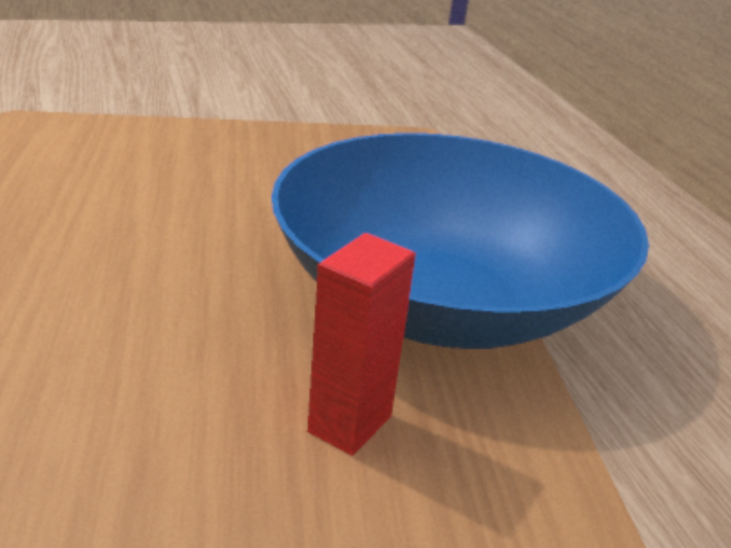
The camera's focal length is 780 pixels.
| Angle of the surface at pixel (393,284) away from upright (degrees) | 1 |
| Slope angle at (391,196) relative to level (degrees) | 49 |
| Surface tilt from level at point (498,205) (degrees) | 50 |
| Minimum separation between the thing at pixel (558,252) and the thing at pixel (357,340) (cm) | 0.8 |
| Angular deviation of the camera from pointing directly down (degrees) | 58 |
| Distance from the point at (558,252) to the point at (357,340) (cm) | 18.0 |
